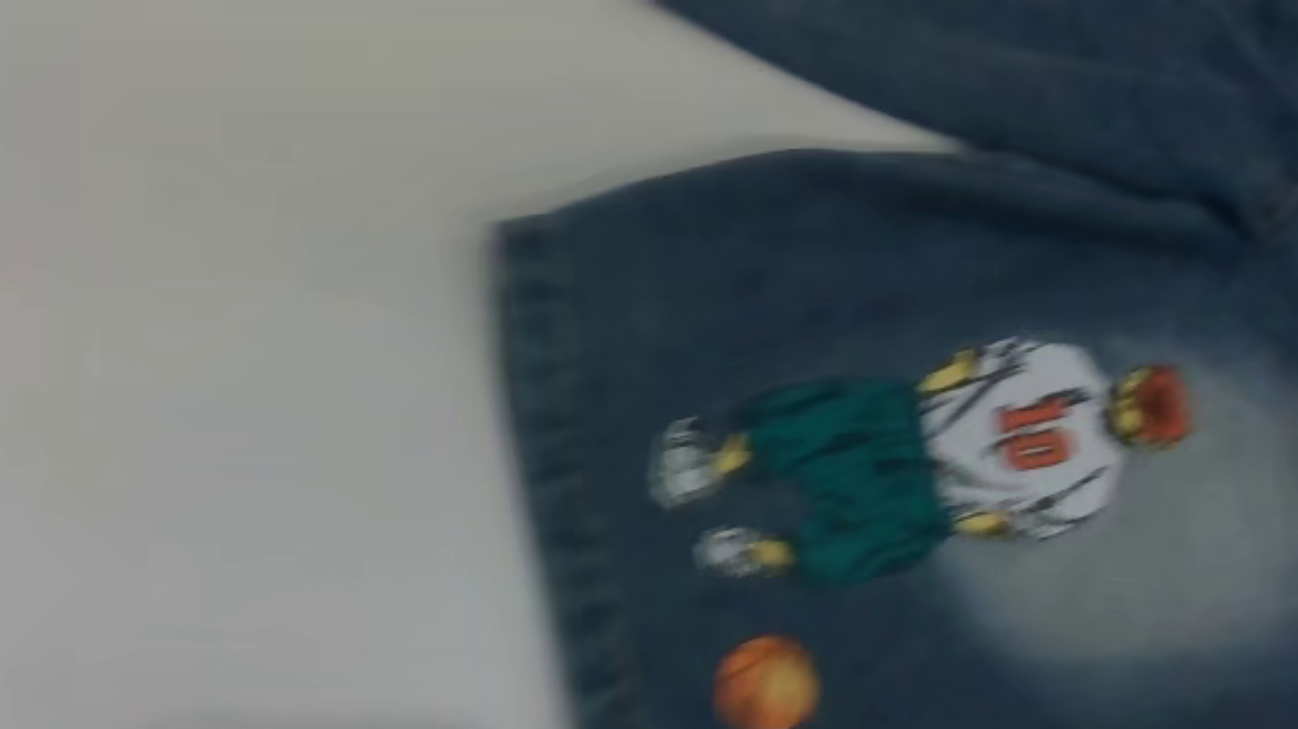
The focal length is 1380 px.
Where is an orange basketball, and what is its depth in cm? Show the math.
Pixel: (764, 684)
Edge pixels: (714, 688), (820, 688)
Span in the image = 820 − 714 = 106 px
Real span ≈ 2.8 cm
Distance = focal length × real span / span in the image = 1380 × 2.8 / 106 = 36.5 cm
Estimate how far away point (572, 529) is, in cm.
37.1
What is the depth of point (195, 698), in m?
0.35
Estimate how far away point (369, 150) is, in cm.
39.2
